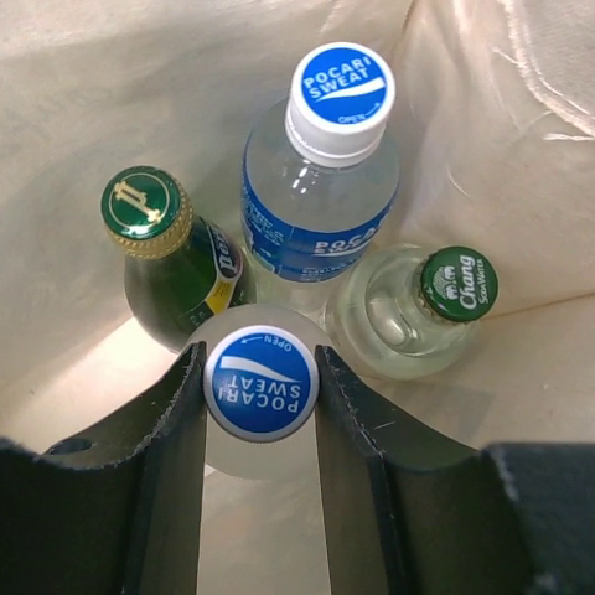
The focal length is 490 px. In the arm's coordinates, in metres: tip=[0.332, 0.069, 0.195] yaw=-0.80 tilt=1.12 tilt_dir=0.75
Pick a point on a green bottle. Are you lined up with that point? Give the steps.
Green bottle: at (148, 217)
Where the gripper would land if it went straight down: (263, 355)
Gap right in the picture ≈ -0.035 m
Gap up in the picture ≈ 0.041 m
Picture right, in the arm's axes = (cos(yaw), sin(yaw)) = (cos(-0.80), sin(-0.80)) = (0.697, -0.717)
Picture up, in the arm's axes = (-sin(yaw), cos(yaw)) = (0.717, 0.697)
Move = gap right × picture right + gap up × picture up = -0.035 × (0.697, -0.717) + 0.041 × (0.717, 0.697) = (0.005, 0.054) m
New position = tip + move = (0.332, 0.069) + (0.005, 0.054) = (0.337, 0.123) m
Distance to move = √(0.005² + 0.054²) = 0.054 m
Lined up (within 0.02 m)? 0.054 ≥ 0.02, so no
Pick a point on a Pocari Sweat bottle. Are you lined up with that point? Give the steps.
Pocari Sweat bottle: at (259, 388)
Where the gripper would land if it went straight down: (263, 355)
Gap right in the picture ≈ -0.001 m
Gap up in the picture ≈ -0.011 m
Picture right, in the arm's axes = (cos(yaw), sin(yaw)) = (cos(-0.80), sin(-0.80)) = (0.697, -0.717)
Picture up, in the arm's axes = (-sin(yaw), cos(yaw)) = (0.717, 0.697)
Move = gap right × picture right + gap up × picture up = -0.001 × (0.697, -0.717) + (-0.011) × (0.717, 0.697) = (-0.009, -0.007) m
New position = tip + move = (0.332, 0.069) + (-0.009, -0.007) = (0.323, 0.062) m
Distance to move = √((-0.009)² + (-0.007)²) = 0.011 m
Lined up (within 0.02 m)? 0.011 < 0.02, so yes
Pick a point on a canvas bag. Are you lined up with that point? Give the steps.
Canvas bag: at (15, 112)
Where the gripper would land if it went straight down: (263, 355)
Gap right in the picture ≈ -0.077 m
Gap up in the picture ≈ 0.073 m
Picture right, in the arm's axes = (cos(yaw), sin(yaw)) = (cos(-0.80), sin(-0.80)) = (0.697, -0.717)
Picture up, in the arm's axes = (-sin(yaw), cos(yaw)) = (0.717, 0.697)
Move = gap right × picture right + gap up × picture up = -0.077 × (0.697, -0.717) + 0.073 × (0.717, 0.697) = (-0.001, 0.106) m
New position = tip + move = (0.332, 0.069) + (-0.001, 0.106) = (0.331, 0.175) m
Distance to move = √((-0.001)² + 0.106²) = 0.106 m
Lined up (within 0.02 m)? 0.106 ≥ 0.02, so no
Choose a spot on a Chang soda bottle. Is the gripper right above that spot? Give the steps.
Chang soda bottle: at (459, 285)
Where the gripper would land if it went straight down: (263, 355)
Gap right in the picture ≈ 0.069 m
Gap up in the picture ≈ 0.025 m
Picture right, in the arm's axes = (cos(yaw), sin(yaw)) = (cos(-0.80), sin(-0.80)) = (0.697, -0.717)
Picture up, in the arm's axes = (-sin(yaw), cos(yaw)) = (0.717, 0.697)
Move = gap right × picture right + gap up × picture up = 0.069 × (0.697, -0.717) + 0.025 × (0.717, 0.697) = (0.066, -0.032) m
New position = tip + move = (0.332, 0.069) + (0.066, -0.032) = (0.398, 0.037) m
Distance to move = √(0.066² + (-0.032)²) = 0.073 m
Lined up (within 0.02 m)? 0.073 ≥ 0.02, so no
